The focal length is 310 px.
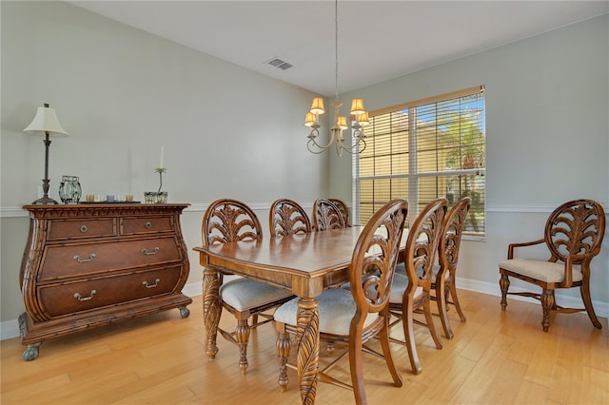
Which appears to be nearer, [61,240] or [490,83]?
[61,240]

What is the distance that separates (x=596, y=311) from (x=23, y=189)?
4.82 metres

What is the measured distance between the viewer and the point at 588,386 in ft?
5.41

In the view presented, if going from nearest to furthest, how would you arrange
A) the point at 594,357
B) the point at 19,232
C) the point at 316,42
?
the point at 594,357 → the point at 19,232 → the point at 316,42

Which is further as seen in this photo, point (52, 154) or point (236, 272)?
point (52, 154)

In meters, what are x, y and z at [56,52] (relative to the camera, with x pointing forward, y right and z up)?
(2.46, -1.99, 1.21)

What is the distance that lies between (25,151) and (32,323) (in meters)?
1.27

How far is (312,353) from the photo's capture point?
1.34 metres

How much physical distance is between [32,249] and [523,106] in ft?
14.1

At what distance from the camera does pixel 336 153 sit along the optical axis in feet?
15.6

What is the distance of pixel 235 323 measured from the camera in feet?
8.37

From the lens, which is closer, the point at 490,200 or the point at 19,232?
the point at 19,232

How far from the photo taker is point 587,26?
272 cm

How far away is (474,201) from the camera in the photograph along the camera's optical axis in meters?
3.39

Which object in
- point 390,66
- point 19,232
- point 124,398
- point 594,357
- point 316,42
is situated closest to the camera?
point 124,398

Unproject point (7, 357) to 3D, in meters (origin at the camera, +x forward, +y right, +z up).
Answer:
(1.99, -1.93, -1.01)

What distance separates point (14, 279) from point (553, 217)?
14.7ft

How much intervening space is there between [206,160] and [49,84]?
4.68 ft

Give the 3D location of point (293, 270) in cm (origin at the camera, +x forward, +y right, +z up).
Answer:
(133, -5, -30)

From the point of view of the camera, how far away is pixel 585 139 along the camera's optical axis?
2725 millimetres

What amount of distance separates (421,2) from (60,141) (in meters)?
3.13

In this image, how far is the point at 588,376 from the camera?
1.74 metres

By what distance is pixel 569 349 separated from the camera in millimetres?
2053
